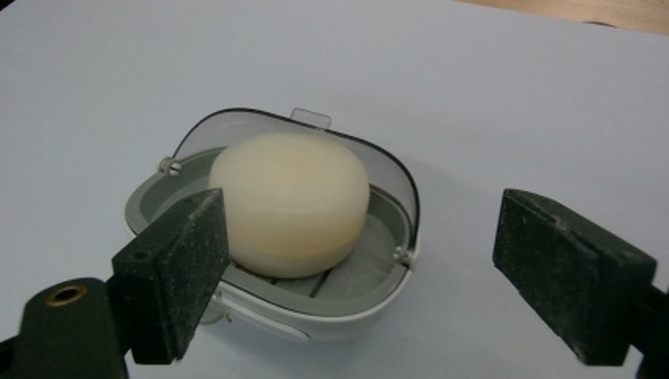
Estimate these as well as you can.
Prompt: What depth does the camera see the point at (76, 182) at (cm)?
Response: 23.9 cm

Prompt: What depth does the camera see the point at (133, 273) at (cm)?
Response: 6.2 cm

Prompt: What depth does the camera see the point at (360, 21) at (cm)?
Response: 28.4 cm

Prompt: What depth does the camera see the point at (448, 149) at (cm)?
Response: 21.0 cm

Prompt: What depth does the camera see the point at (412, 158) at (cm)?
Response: 21.0 cm

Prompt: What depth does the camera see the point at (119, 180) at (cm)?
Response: 23.4 cm

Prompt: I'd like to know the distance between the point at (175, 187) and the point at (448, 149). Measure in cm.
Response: 15.7 cm

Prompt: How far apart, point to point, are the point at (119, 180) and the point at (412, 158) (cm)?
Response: 19.7 cm

